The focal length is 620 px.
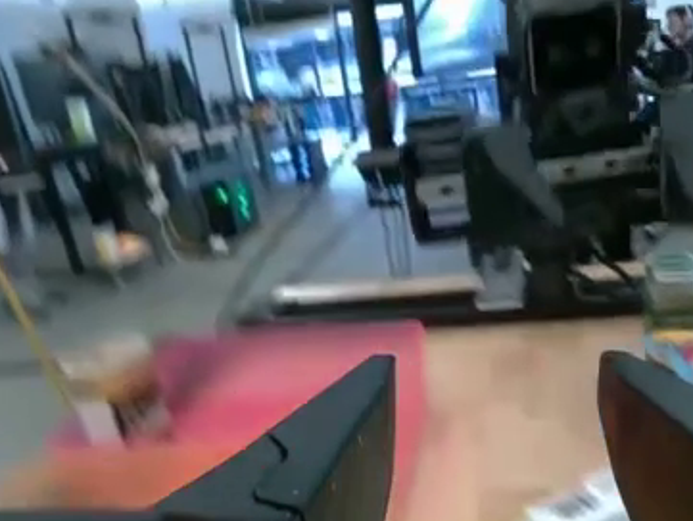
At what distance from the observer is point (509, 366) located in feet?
1.909

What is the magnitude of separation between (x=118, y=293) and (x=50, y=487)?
390.4cm

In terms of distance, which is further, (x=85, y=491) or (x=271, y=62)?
(x=271, y=62)

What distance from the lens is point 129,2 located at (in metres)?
4.867

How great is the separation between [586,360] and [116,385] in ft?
1.305

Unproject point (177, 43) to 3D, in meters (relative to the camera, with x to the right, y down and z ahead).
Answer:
(-1.275, -1.671, 5.013)

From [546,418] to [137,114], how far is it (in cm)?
485.8

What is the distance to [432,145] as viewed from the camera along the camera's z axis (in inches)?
11.73

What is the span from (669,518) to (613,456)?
18 mm

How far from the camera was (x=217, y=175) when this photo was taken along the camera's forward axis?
16.408 feet

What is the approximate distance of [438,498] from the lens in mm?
421

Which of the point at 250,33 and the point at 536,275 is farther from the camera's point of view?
the point at 250,33

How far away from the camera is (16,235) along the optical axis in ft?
14.246

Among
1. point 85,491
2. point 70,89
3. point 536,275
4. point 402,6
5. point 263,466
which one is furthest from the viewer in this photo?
point 70,89

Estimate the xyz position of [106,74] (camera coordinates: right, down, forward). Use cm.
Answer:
(-171.4, -135.3, 479.3)

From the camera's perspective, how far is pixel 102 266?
4.420 m

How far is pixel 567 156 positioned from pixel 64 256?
4597 mm

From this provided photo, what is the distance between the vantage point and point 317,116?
5331mm

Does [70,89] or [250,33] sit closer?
[70,89]

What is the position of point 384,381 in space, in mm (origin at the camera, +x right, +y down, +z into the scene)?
(6, 18, 93)

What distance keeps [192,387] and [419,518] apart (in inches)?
11.96

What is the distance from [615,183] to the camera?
0.942ft

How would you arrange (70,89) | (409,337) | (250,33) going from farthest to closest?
(250,33), (70,89), (409,337)
